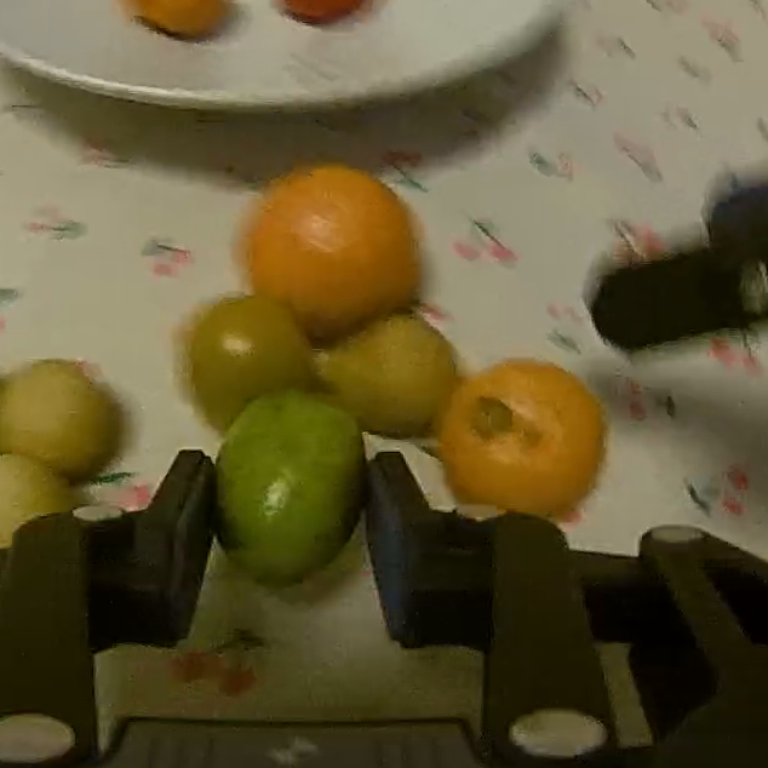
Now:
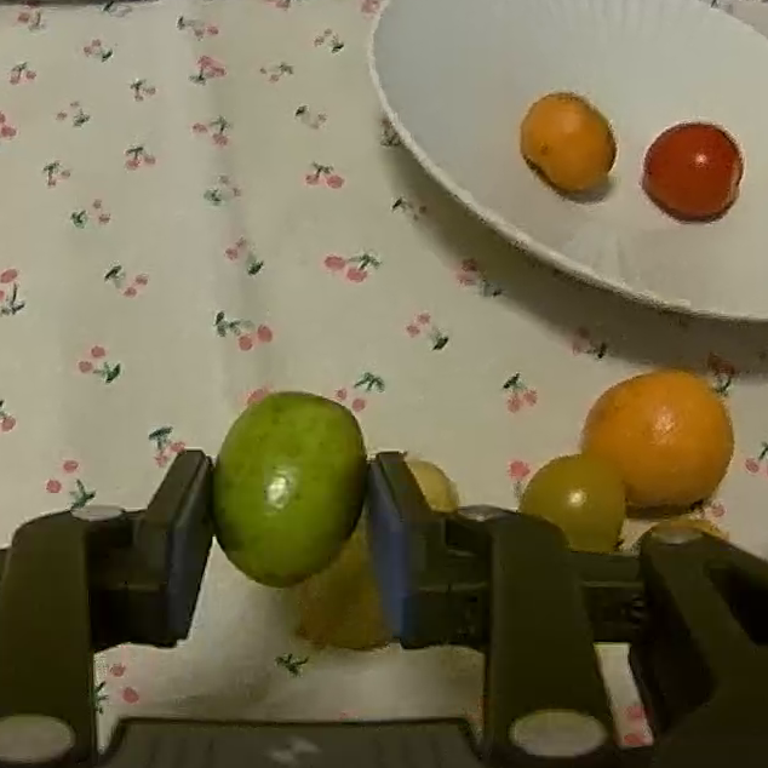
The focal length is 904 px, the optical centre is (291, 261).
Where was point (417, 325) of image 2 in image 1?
[41, 221]
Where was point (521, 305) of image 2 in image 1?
[155, 165]
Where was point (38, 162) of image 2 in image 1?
out of view
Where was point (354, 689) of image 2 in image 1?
hidden
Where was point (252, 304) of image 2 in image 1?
out of view
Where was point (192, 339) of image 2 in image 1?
out of view
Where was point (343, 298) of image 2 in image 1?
out of view
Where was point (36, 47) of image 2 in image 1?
out of view
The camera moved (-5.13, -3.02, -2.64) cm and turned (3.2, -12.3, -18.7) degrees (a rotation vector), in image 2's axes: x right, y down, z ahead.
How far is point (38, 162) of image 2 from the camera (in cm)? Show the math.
In image 1: out of view, so can't triangulate
Depth ≈ 31.5 cm
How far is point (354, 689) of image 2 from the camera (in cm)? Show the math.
In image 1: hidden, so can't triangulate
Depth ≈ 19.7 cm
